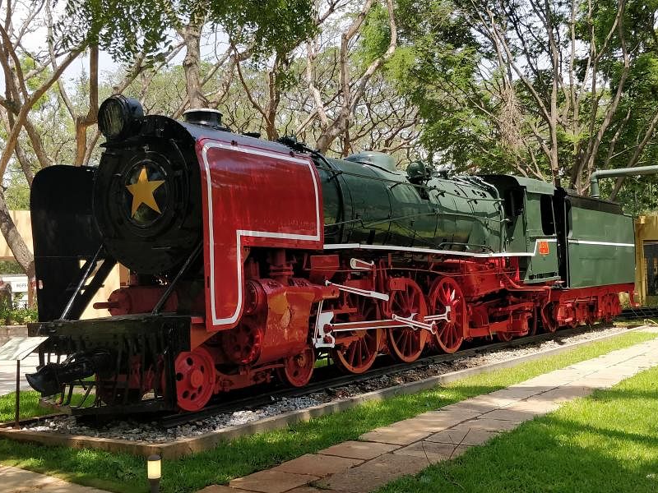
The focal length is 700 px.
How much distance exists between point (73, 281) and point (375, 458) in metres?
4.25

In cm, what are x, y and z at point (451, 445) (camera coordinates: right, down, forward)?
(100, 163, 571)

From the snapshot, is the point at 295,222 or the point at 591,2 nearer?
the point at 295,222

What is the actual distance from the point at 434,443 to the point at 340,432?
872 millimetres

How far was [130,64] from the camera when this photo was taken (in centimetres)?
1206

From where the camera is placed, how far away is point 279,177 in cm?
737

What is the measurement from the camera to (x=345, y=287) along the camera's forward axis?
28.0 feet

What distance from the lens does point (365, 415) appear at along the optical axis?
693 centimetres

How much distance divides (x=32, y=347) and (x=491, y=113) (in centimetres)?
1600

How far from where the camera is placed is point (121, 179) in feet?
23.9

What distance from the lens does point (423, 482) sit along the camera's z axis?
4.69 metres

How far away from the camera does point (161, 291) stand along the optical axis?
728 centimetres

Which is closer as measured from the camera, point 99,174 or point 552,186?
point 99,174

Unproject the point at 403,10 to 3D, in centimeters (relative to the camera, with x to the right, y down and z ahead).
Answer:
(205, -651, 1922)

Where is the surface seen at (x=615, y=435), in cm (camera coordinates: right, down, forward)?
(241, 159, 587)

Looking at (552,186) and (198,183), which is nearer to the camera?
(198,183)

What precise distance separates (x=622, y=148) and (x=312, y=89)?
1028 cm

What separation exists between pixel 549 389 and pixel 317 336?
2.80 m

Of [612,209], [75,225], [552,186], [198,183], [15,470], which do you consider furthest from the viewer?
[612,209]

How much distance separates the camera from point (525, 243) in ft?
42.1

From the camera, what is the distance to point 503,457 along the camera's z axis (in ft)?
17.2

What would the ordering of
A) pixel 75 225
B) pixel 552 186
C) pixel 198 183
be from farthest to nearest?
pixel 552 186
pixel 75 225
pixel 198 183

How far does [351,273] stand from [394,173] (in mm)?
1936
